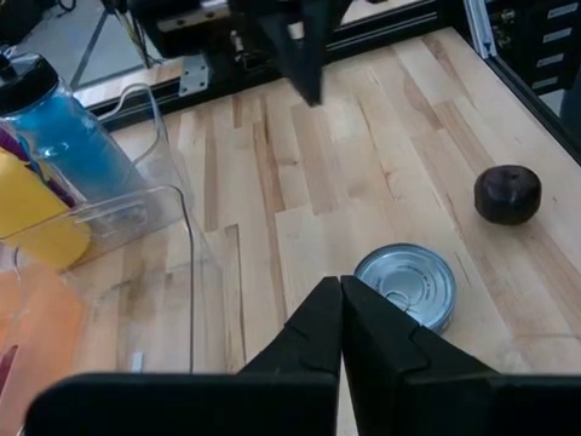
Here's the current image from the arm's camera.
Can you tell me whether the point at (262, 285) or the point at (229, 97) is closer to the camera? The point at (262, 285)
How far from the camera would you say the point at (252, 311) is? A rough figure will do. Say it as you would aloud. Three hundred eighty millimetres
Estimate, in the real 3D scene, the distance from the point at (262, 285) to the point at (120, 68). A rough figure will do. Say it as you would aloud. Three thousand one hundred eighteen millimetres
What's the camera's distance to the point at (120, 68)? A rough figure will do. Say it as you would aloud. Two thousand nine hundred ninety-one millimetres
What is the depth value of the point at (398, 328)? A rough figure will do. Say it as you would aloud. Seventy-two millimetres
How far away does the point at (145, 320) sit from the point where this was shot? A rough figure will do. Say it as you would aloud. Four hundred six millimetres
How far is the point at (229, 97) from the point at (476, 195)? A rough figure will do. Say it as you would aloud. Four hundred twenty-three millimetres
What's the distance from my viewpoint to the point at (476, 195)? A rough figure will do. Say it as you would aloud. Three hundred sixty-one millimetres
